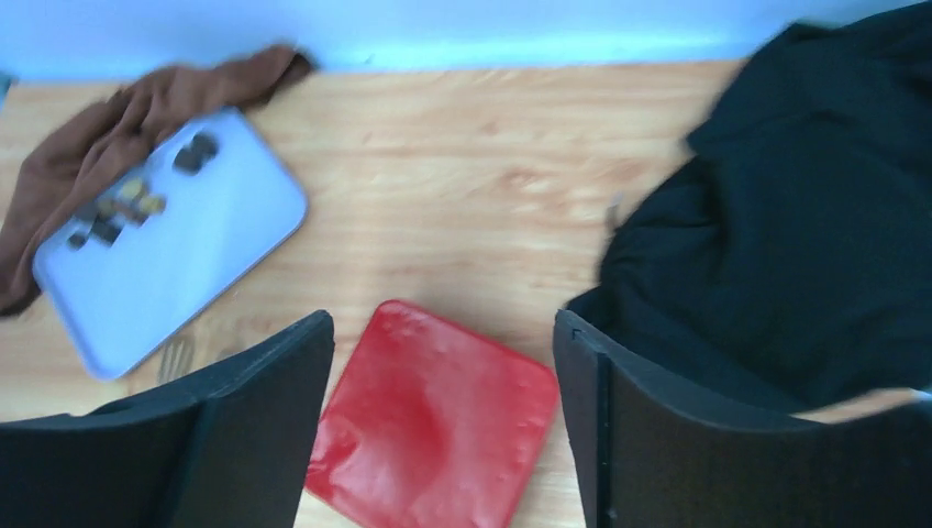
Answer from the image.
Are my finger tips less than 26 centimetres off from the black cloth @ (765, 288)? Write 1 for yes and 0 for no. 0
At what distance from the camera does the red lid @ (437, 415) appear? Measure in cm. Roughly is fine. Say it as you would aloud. forty centimetres
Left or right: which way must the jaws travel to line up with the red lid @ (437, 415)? left
